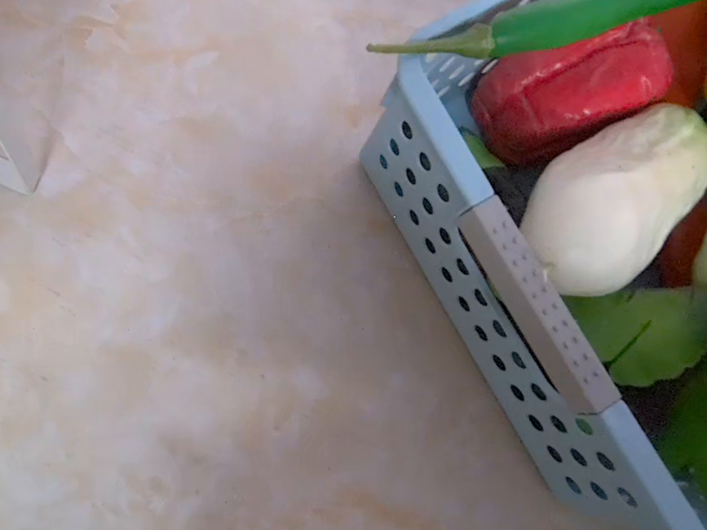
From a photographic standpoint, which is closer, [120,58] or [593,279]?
[593,279]

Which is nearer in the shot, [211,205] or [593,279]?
[593,279]

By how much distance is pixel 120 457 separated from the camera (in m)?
0.23

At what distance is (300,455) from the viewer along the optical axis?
0.26 m

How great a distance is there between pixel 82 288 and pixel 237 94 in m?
0.12

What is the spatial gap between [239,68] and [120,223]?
102 mm

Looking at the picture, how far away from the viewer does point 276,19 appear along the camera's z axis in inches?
12.13

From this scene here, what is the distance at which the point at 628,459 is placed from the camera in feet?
0.70

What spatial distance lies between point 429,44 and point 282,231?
0.10 meters

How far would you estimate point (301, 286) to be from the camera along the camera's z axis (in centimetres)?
27.8

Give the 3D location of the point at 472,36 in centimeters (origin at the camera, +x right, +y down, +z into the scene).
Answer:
(3.9, -7.8, 22.9)

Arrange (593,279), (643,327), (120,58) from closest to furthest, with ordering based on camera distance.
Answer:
1. (593,279)
2. (643,327)
3. (120,58)

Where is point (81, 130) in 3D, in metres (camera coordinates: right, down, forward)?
(-0.137, -0.066, 0.259)

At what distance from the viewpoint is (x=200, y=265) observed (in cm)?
26.3

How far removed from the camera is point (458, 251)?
25.9 cm

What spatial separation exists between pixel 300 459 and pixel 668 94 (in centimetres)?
23.0

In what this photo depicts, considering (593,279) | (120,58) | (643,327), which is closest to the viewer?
(593,279)

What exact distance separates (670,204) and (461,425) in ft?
0.39

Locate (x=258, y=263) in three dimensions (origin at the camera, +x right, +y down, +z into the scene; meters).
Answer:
(-0.049, -0.001, 0.273)

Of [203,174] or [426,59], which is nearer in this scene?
[426,59]

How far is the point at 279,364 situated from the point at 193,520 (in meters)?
0.08

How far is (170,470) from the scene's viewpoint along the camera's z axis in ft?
0.77

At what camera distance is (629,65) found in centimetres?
28.4
